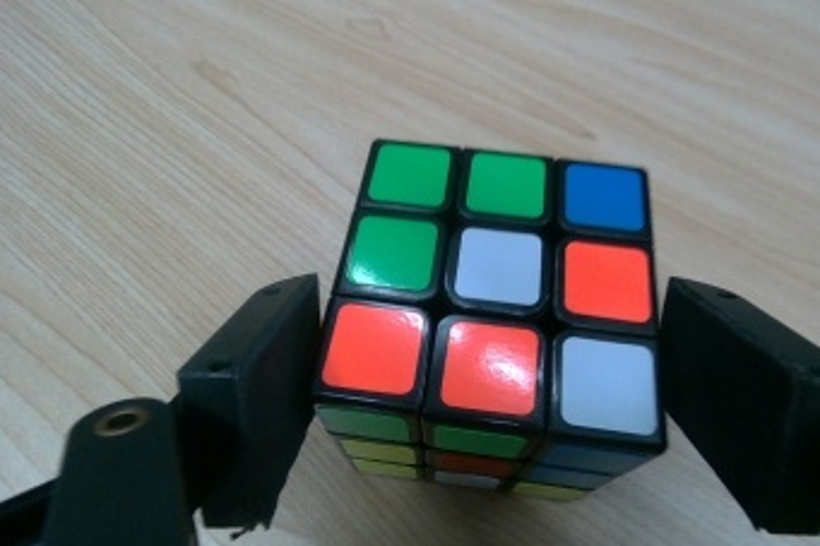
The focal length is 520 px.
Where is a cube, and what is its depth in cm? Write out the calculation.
Location: (501, 299)
Opposite edges: (333, 301), (652, 340)
Apparent size = √((652 - 333)² + (340 - 301)²) = 321 px
Actual size ≈ 4.8 cm
Depth = focal length · actual size / apparent size = 520 · 4.8 / 321 = 7.8 cm
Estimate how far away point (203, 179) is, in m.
0.173
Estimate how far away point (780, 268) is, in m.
0.157
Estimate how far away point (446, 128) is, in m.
0.185
